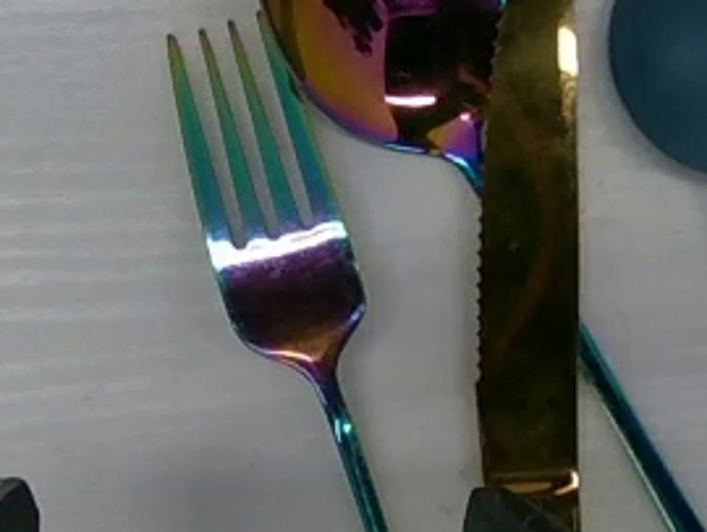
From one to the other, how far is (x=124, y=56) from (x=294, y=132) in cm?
3.3

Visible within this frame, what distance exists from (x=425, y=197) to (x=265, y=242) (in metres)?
0.032

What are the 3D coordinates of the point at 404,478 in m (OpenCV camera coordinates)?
(0.010, 0.041, 0.196)

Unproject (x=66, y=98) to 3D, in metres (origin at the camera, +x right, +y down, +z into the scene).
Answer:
(-0.050, -0.029, 0.180)

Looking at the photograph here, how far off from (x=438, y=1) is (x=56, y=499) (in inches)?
4.42

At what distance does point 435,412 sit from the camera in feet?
0.640

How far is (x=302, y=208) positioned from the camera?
177mm

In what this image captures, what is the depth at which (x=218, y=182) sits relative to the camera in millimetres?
180

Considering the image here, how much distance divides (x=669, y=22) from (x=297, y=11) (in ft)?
0.215

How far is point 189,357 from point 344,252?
3.7 cm

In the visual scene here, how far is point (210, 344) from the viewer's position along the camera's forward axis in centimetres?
18.9

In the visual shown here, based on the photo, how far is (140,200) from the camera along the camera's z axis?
184 millimetres

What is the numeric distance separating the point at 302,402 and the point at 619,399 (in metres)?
0.061

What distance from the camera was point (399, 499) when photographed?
19.7 centimetres

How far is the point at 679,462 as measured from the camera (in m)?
0.202

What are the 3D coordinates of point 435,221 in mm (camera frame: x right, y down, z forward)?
(15, -8, 190)

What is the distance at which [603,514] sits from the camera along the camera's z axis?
20.2 cm

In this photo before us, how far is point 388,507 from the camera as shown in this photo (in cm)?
19.7
